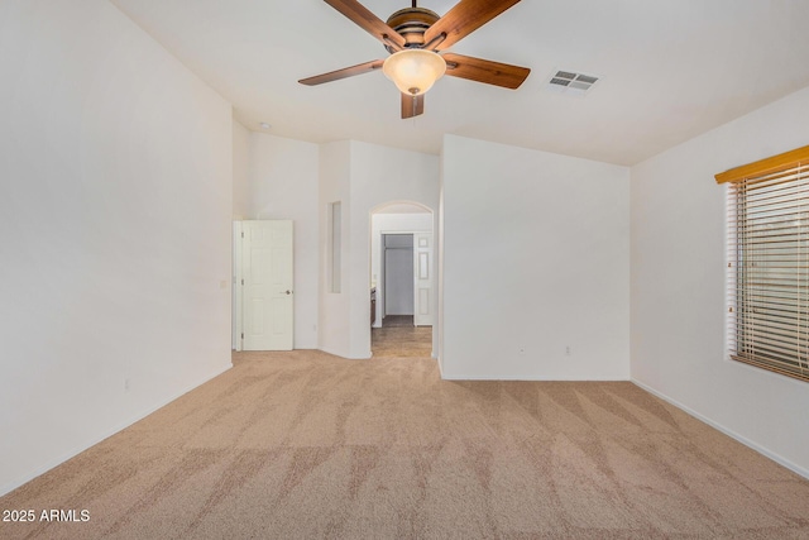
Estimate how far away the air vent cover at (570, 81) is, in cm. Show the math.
Opposite edges: (551, 77), (594, 84)
True size ≈ 32.4 cm
Apparent size = √((594 - 551)² + (84 - 77)²) = 44 px
Focal length ≈ 360 px
Distance = focal length × true size / apparent size = 360 × 32.4 / 44 = 265.1 cm
